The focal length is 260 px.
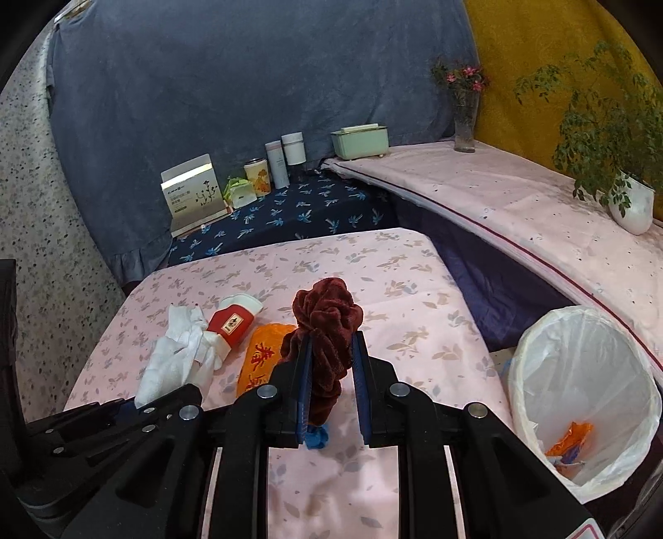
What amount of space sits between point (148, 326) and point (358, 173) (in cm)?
71.0

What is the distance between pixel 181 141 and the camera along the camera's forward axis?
718 millimetres

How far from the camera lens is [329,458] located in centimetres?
18.7

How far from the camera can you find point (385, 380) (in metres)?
0.085

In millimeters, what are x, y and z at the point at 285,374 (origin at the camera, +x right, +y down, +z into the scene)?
(-18, 36, 91)

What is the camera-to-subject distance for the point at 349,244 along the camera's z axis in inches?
18.20

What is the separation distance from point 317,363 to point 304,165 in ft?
3.279

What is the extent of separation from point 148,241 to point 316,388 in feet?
3.245

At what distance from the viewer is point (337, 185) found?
2.849 feet

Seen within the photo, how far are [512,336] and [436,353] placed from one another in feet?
1.658

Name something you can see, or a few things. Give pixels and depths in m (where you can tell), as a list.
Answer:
- orange wrapper (568, 444)
- potted plant (630, 203)
- dark red velvet scrunchie (327, 328): 0.116 m
- glass vase (466, 120)
- white liner (539, 353): 0.258 m
- tissue box (361, 141): 0.813 m

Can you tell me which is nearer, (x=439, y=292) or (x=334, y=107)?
(x=439, y=292)

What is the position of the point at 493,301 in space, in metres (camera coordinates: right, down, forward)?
(0.443, 0.063, 0.609)

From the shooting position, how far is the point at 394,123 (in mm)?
955

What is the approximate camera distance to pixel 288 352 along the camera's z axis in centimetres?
14.5

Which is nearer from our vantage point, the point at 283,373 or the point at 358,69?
the point at 283,373

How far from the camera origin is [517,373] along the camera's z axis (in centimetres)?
19.3

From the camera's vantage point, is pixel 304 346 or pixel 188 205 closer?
pixel 304 346
